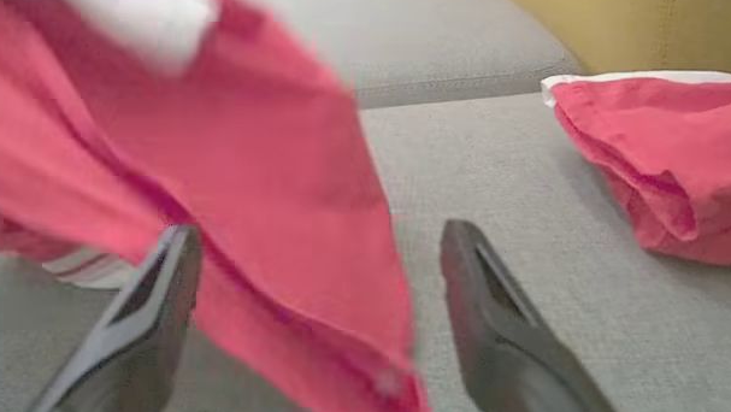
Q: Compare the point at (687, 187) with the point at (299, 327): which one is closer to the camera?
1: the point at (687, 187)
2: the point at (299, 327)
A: 2
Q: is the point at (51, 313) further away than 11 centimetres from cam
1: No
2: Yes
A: 2
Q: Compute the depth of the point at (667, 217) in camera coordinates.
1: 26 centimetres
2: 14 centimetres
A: 1
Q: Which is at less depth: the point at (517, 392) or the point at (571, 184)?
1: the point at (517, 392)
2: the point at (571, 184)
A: 1
